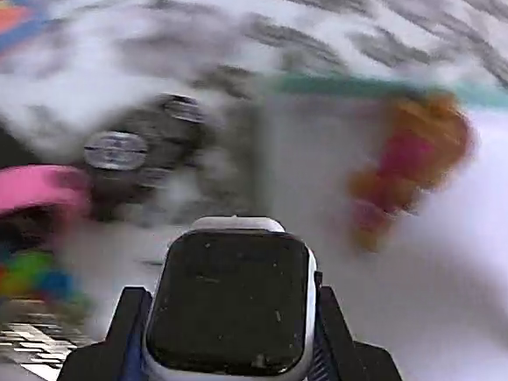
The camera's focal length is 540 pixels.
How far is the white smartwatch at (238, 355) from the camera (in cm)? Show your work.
Actual span ≈ 3.1 cm
Edges: (146, 348), (309, 362)
Span in pixels = √((309 − 146)² + (362 − 348)²) = 164 px
Depth = focal length × actual span / span in pixels = 540 × 3.1 / 164 = 10.2 cm
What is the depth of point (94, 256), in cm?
22.9
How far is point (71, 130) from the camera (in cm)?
25.8
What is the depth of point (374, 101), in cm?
26.3
